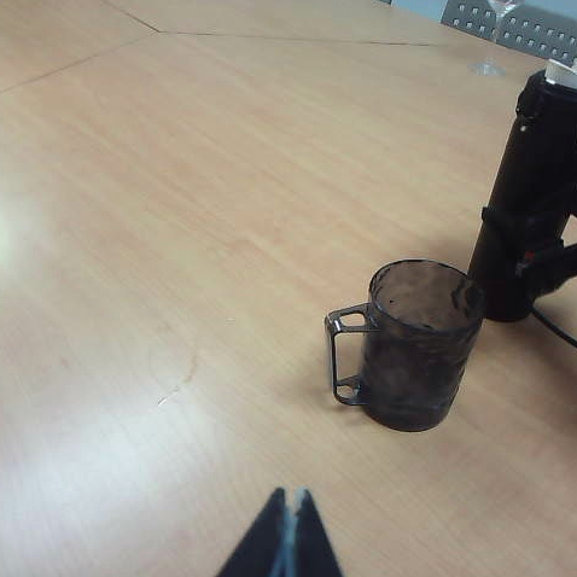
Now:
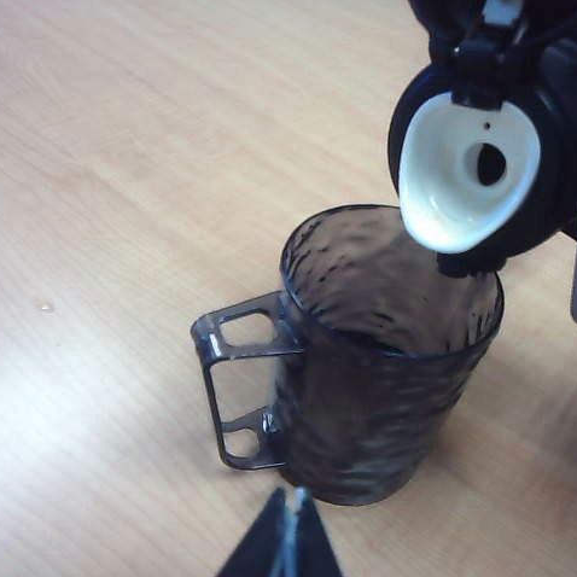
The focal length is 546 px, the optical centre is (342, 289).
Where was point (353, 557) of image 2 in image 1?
[405, 455]
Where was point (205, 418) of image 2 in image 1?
[323, 380]
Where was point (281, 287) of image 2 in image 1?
[369, 300]
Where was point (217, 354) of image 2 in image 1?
[338, 329]
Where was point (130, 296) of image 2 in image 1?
[277, 314]
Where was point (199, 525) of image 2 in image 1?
[321, 432]
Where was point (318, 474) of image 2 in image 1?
[386, 408]
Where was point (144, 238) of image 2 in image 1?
[282, 281]
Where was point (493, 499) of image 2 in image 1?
[492, 436]
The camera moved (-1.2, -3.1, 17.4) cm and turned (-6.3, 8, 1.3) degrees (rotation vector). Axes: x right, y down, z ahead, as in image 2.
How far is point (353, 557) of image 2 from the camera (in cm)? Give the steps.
In image 1: (405, 455)
Lens distortion: small
Without the rotation = (405, 455) rotated by (6.3, -8, -1.3) degrees = (331, 390)
Disparity in y = 390 − 557 = -167 px
Pixels from centre = 390 − 289 = 101 px
Depth = (focal length × move down − pixels from centre × move ahead) ÷ disparity = (546 × (-3.1) − 101 × 17.4) ÷ (-167) = (-1692.6 − 1757.4) ÷ (-167) = -3450 ÷ (-167) = 20.7 cm
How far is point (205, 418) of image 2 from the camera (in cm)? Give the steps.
In image 1: (323, 380)
Lens distortion: small
Without the rotation = (323, 380) rotated by (6.3, -8, -1.3) degrees = (248, 321)
Disparity in y = 321 − 418 = -97 px
Pixels from centre = 321 − 289 = 32 px
Depth = (focal length × move down − pixels from centre × move ahead) ÷ disparity = (546 × (-3.1) − 32 × 17.4) ÷ (-97) = (-1692.6 − 556.8) ÷ (-97) = -2249.4 ÷ (-97) = 23.2 cm
